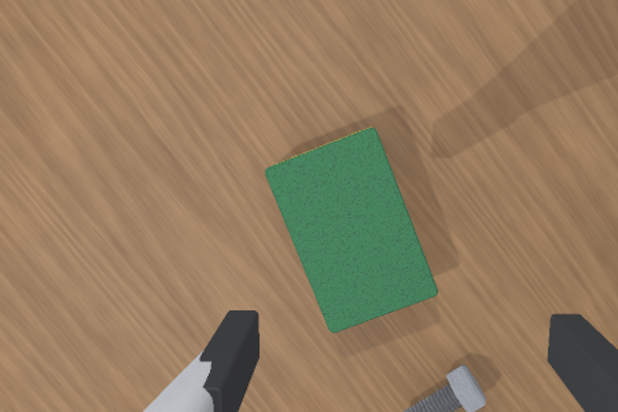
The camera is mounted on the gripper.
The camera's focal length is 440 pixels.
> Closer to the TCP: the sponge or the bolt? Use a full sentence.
Between the sponge and the bolt, the closer to the fingers is the sponge.
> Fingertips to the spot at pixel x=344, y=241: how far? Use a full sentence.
Distance from the claw tips to the spot at pixel x=344, y=241 is estimated at 11.1 cm.
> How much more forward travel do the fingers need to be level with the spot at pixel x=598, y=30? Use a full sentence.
Ignoring sideways offset, the spot at pixel x=598, y=30 is ahead of the fingertips along the gripper's pointing direction by 14.3 cm.
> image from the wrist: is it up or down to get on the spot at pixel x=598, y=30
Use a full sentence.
In the wrist camera frame, the gripper points at the spot at pixel x=598, y=30 by going up.
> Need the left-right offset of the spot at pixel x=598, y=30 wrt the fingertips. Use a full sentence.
For the fingers to line up with the spot at pixel x=598, y=30, the hand should shift 13.2 cm right.
